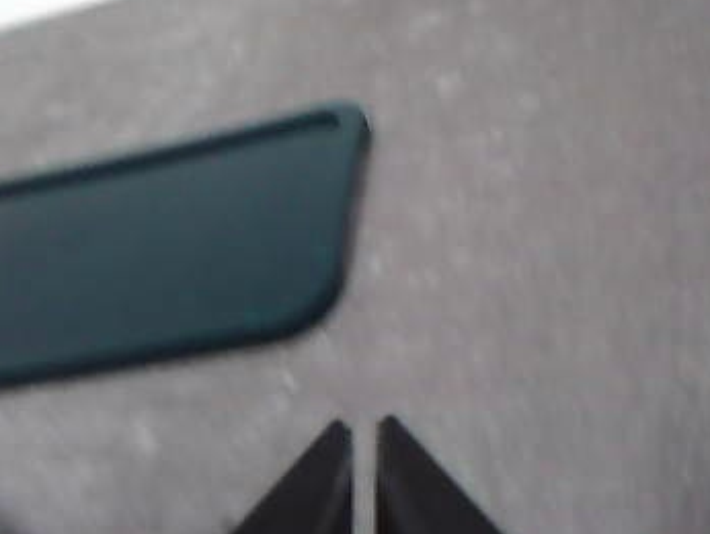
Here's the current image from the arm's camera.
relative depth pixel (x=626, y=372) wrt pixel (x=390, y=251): -8.4 cm
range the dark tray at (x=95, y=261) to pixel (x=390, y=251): 14.7 cm
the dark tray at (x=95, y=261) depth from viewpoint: 42.8 cm
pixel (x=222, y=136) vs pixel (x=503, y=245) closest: pixel (x=503, y=245)
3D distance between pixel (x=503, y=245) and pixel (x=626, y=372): 8.1 cm
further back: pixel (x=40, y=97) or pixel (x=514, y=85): pixel (x=40, y=97)
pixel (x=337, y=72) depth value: 51.1 cm
